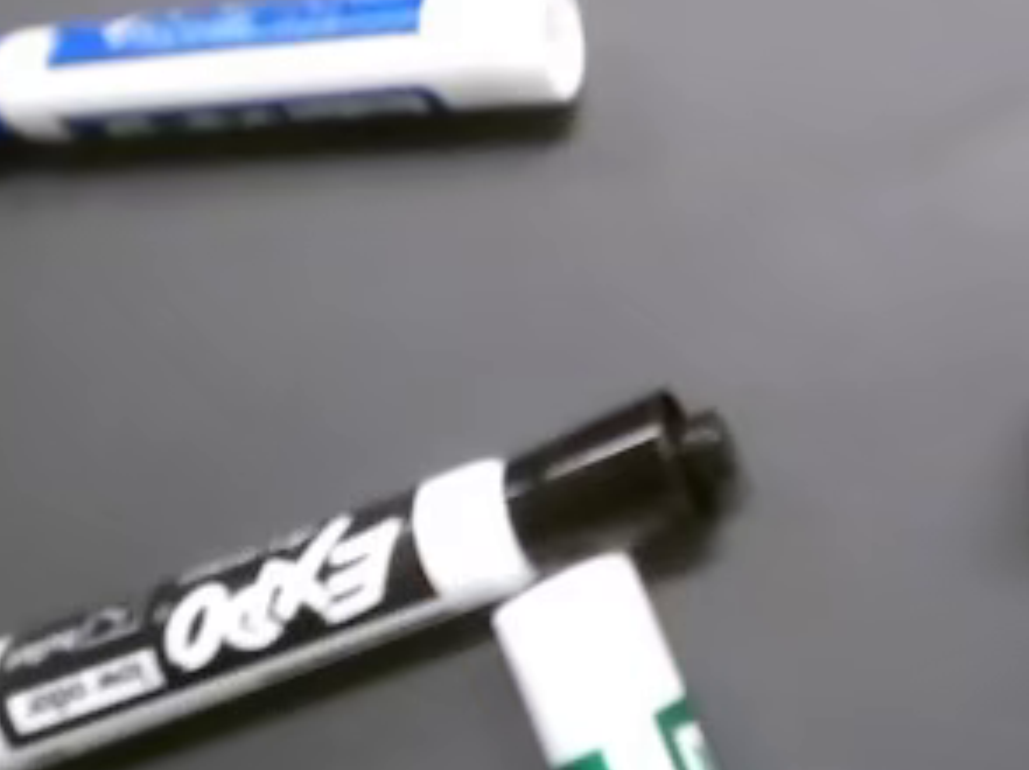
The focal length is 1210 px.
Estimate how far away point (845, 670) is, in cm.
14.6
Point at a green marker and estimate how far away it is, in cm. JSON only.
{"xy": [582, 638], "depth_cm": 14.1}
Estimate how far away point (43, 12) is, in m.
0.197
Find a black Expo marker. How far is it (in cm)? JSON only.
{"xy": [5, 708], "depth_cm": 15.7}
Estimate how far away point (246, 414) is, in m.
0.173
